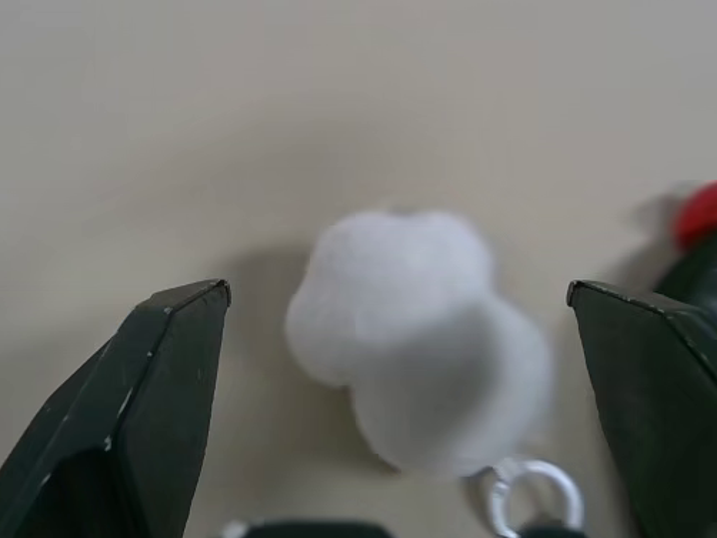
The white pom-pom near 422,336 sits 11.8 cm from the camera.
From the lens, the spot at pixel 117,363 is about 6.9 cm away.
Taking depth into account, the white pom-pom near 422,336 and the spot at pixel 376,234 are 2.4 cm apart.
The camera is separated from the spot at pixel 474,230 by 14.9 cm.
